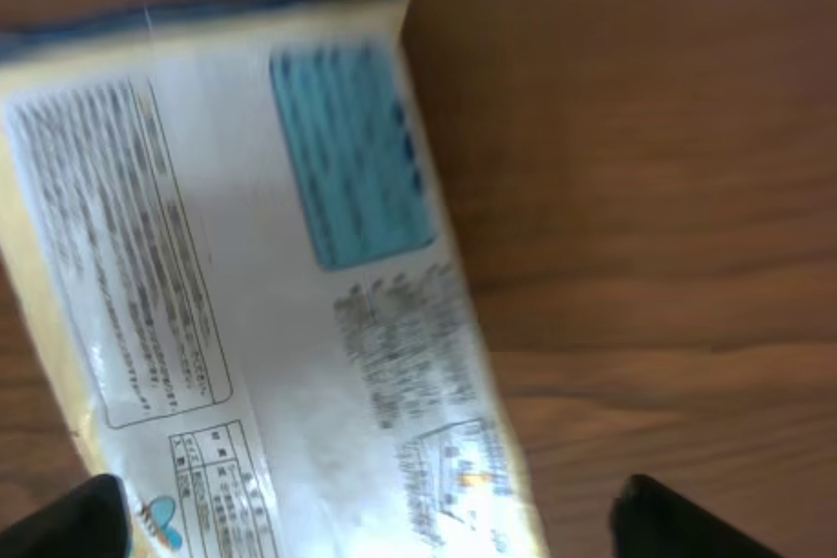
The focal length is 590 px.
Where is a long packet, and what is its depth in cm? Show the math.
Location: (197, 137)
Edges: (47, 376), (459, 273)
Span in pixels = sqrt((459 - 47)^2 + (376 - 273)^2) = 425 px
Real span ≈ 10.9 cm
Distance from the camera = focal length * real span / span in pixels = 590 * 10.9 / 425 = 15.1 cm
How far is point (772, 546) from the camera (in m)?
0.193
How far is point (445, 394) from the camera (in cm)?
15.7
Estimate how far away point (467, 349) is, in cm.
16.0
